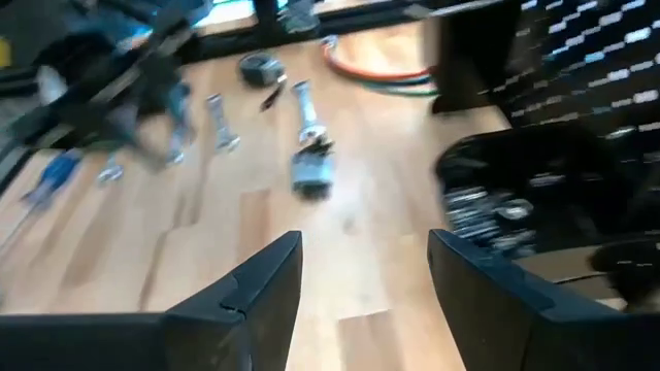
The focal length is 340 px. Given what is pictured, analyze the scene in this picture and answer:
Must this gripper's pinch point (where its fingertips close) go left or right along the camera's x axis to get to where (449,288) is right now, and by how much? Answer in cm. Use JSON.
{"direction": "right", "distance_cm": 2.0}

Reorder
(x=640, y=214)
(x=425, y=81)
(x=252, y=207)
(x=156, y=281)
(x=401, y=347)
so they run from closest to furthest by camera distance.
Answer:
1. (x=640, y=214)
2. (x=401, y=347)
3. (x=156, y=281)
4. (x=252, y=207)
5. (x=425, y=81)

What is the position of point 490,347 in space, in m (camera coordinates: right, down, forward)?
(0.033, 0.035, 0.071)

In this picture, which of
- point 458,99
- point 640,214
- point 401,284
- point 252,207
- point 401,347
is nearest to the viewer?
point 640,214

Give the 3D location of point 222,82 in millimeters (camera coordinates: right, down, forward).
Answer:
(-188, -172, 550)

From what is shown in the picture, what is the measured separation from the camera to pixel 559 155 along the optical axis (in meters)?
0.247

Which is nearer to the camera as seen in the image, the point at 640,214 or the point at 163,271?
the point at 640,214

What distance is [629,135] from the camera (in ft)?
0.669

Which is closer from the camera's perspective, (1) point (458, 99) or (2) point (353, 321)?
(2) point (353, 321)

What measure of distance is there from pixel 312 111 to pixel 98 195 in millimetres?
289

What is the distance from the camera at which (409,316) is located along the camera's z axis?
0.857 feet

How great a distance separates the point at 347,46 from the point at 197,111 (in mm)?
275

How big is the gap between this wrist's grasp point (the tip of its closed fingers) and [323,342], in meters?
0.180

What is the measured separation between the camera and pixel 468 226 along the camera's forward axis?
0.760 ft

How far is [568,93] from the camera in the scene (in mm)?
257

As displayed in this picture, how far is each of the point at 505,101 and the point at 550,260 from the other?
0.735 ft

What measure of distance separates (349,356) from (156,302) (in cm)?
18.0

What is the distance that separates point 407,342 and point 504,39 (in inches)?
10.74

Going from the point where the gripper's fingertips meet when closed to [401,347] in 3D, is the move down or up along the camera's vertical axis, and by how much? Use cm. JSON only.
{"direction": "down", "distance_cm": 10.2}

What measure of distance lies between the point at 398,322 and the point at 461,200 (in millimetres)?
106

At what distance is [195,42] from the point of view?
319mm

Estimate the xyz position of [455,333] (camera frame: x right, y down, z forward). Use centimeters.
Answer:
(3.2, 3.9, 8.8)

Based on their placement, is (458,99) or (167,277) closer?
(167,277)

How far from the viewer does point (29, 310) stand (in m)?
0.308

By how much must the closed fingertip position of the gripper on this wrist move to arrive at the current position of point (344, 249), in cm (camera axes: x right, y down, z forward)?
(-0.2, 4.0, 20.0)

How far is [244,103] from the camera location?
19.66 inches

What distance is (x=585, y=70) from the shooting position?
23.7 cm
